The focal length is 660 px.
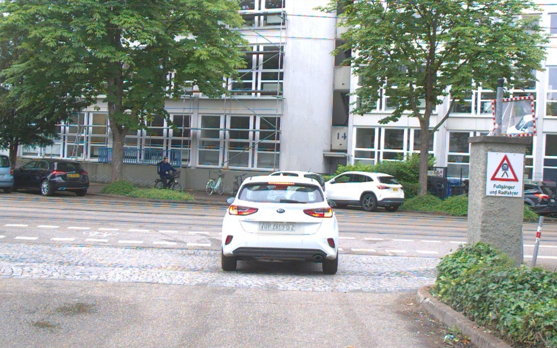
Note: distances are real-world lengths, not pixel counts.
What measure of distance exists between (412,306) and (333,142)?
35.5 meters

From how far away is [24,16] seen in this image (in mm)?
24197

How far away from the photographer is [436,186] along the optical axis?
116 ft

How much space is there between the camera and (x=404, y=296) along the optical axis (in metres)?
8.06

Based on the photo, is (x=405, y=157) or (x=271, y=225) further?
(x=405, y=157)

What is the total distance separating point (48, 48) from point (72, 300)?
20175 millimetres

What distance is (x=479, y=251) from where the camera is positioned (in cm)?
778

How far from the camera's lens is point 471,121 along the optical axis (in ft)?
132

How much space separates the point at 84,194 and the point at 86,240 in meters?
14.0

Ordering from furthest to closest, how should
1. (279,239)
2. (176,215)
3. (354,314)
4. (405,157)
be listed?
(405,157) → (176,215) → (279,239) → (354,314)

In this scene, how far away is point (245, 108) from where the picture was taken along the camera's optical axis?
3636cm

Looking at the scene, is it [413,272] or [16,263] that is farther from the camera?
[413,272]

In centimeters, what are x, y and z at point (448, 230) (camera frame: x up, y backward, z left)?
(-155, -1914, -490)

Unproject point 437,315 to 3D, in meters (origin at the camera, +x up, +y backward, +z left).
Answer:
(-1.40, -6.88, -1.65)

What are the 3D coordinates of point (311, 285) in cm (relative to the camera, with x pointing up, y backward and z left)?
(-145, -896, -44)

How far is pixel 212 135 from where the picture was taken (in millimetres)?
39213

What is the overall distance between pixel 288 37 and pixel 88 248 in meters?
24.7

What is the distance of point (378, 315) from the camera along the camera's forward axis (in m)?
6.99

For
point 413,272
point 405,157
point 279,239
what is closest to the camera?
point 279,239

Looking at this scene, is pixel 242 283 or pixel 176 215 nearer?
pixel 242 283

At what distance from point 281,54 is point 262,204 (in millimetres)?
25898

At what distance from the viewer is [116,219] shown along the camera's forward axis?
56.7ft

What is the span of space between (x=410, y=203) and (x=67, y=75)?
1602 centimetres
